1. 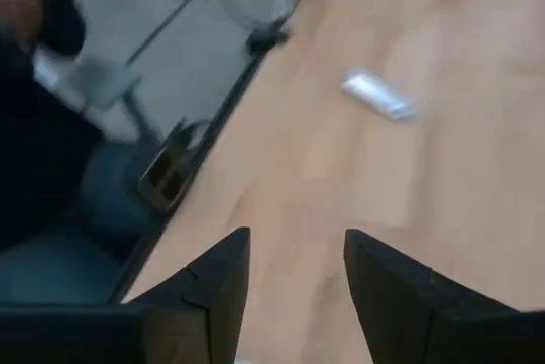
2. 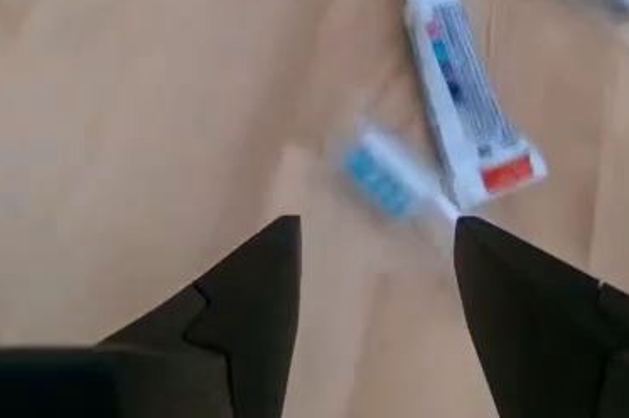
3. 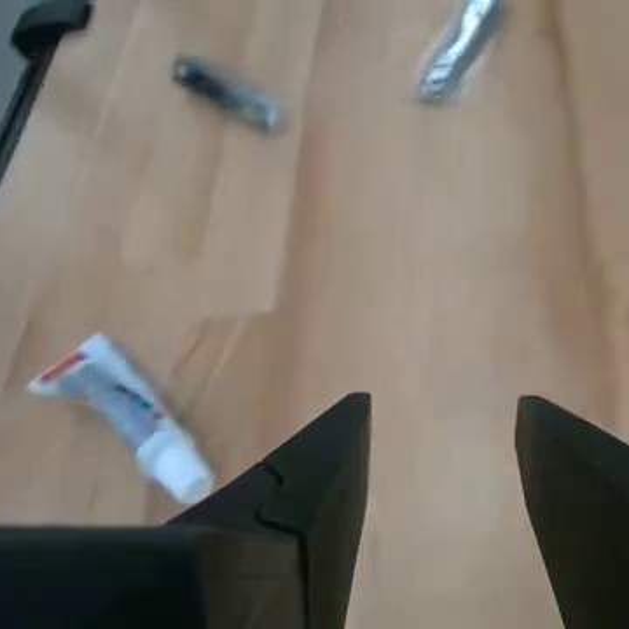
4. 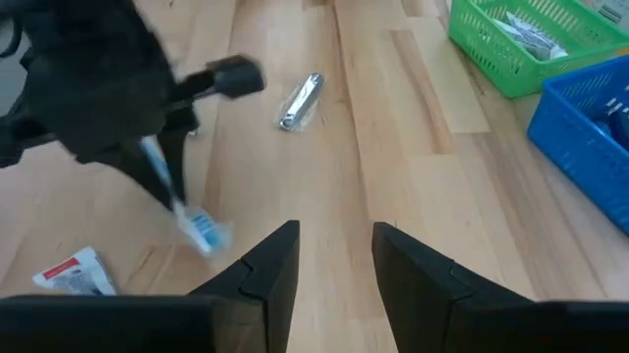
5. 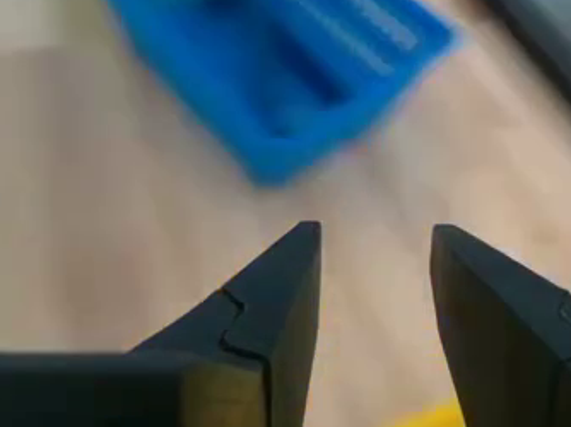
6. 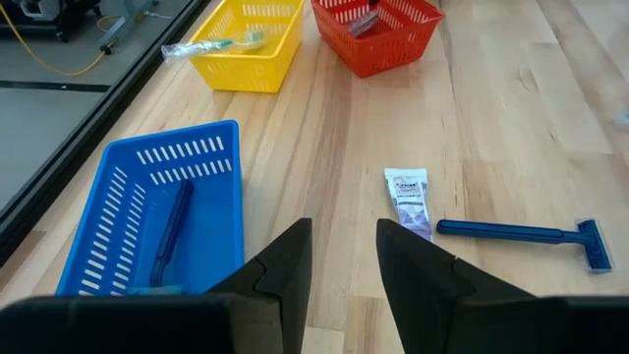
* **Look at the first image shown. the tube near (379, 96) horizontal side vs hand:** right
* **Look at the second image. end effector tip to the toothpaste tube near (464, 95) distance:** 12 cm
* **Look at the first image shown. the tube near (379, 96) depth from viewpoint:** 31 cm
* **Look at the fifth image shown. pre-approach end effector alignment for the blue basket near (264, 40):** 5 cm left, 0 cm up
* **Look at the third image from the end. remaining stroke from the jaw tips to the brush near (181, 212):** 13 cm
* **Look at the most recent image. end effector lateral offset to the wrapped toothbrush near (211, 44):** 13 cm left
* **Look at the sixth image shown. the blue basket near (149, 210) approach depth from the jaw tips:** 16 cm
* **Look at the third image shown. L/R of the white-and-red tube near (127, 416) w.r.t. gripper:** left
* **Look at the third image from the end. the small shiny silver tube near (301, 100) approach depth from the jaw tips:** 23 cm
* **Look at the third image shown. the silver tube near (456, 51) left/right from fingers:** 2 cm right
